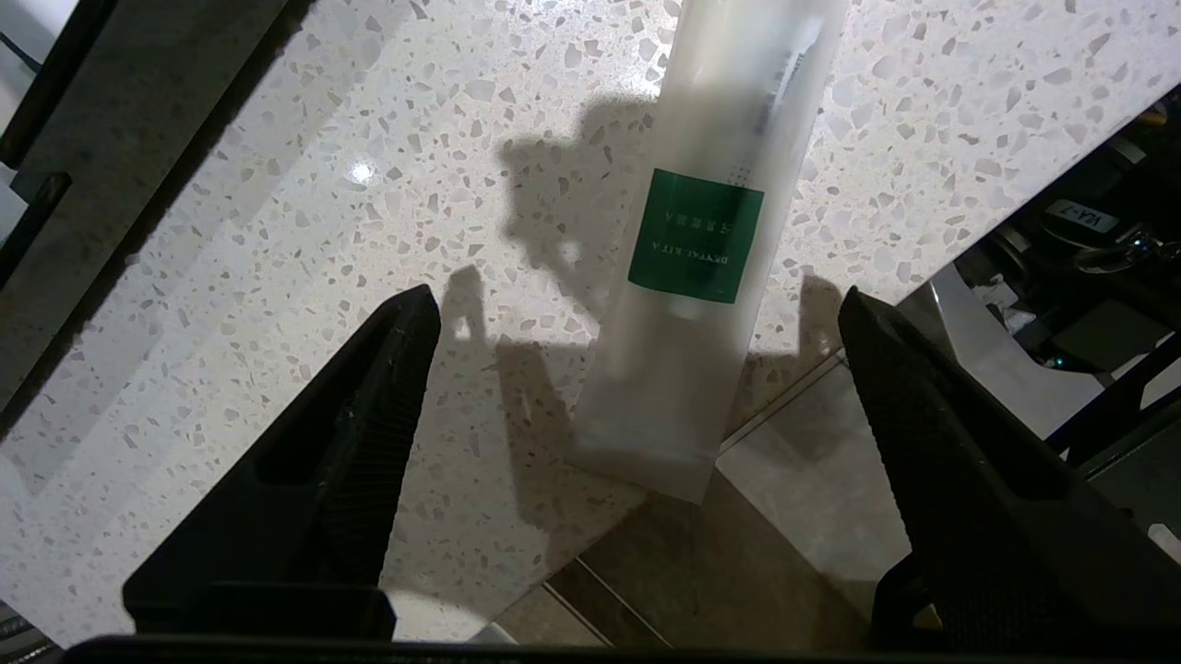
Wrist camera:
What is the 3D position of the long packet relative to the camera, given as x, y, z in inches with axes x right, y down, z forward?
1.5, -2.7, 5.5
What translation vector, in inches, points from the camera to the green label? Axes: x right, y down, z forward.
1.0, -1.1, 5.7
